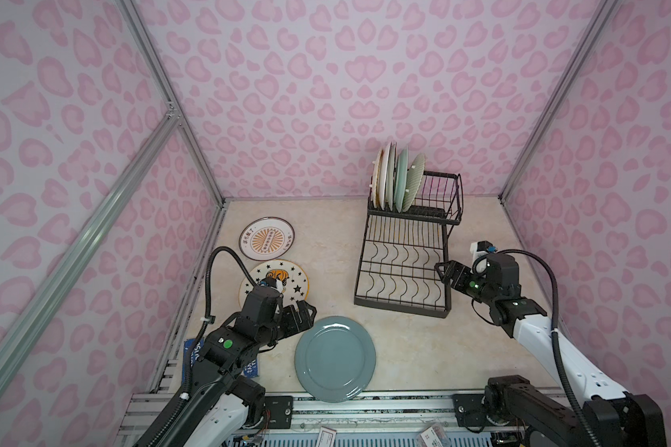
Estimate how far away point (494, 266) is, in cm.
65.6
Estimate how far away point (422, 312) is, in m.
0.898
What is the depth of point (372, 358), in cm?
81.8
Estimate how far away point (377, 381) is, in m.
0.803
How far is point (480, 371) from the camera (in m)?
0.814
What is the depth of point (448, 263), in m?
0.778
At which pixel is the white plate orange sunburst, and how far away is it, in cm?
(263, 238), 109.4 cm
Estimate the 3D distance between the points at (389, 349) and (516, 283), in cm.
39.5
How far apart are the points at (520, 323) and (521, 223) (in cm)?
72.3
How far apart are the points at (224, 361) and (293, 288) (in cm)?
46.1
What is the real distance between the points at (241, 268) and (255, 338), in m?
0.185
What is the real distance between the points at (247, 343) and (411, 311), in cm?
52.4
